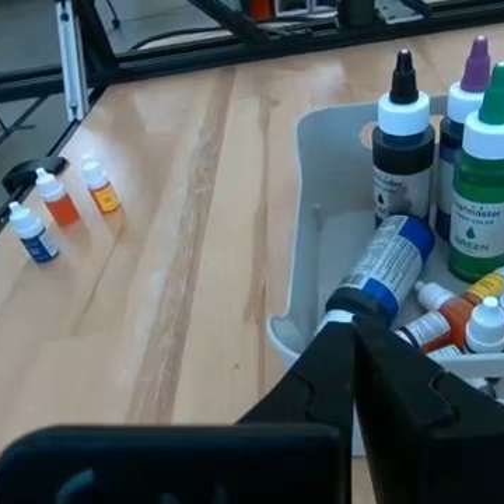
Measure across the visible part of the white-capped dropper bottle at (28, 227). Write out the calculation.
Actual size ~ 4.8 cm
Edges: (12, 202), (50, 259)
Size in pixels = sqrt((50 - 12)**2 + (259 - 202)**2) = 69 px
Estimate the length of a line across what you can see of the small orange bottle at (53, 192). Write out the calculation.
Actual size ~ 4.9 cm
Edges: (40, 168), (70, 223)
Size in pixels = sqrt((70 - 40)**2 + (223 - 168)**2) = 63 px
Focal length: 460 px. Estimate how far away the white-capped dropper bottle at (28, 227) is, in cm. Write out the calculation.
Distance = focal length * actual size / size in pixels = 460 * 4.8 / 69 = 32.0 cm
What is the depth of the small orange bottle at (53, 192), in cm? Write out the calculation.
Distance = focal length * actual size / size in pixels = 460 * 4.9 / 63 = 35.8 cm
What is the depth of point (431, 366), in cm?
7.7
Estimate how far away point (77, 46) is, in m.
0.56
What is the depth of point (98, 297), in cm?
30.6
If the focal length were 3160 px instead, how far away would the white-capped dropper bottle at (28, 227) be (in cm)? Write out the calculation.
Distance = focal length * actual size / size in pixels = 3160 * 4.8 / 69 = 219.8 cm
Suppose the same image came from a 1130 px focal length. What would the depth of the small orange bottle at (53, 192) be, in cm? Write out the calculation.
Distance = focal length * actual size / size in pixels = 1130 * 4.9 / 63 = 87.9 cm
